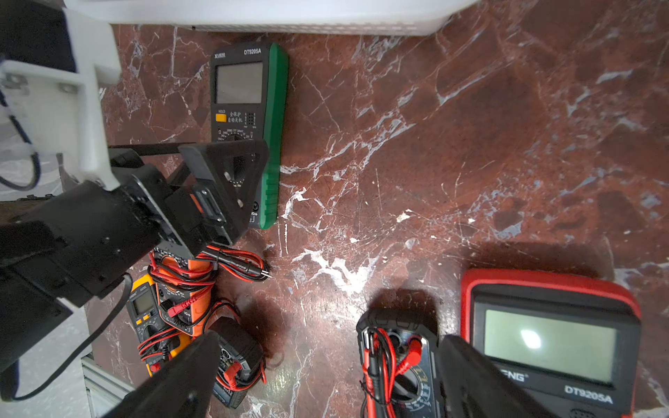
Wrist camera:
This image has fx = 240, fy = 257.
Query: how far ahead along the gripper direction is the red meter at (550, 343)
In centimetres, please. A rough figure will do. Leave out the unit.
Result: 3
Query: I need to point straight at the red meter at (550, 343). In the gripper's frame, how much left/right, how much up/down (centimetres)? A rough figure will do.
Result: right by 14, then down by 5
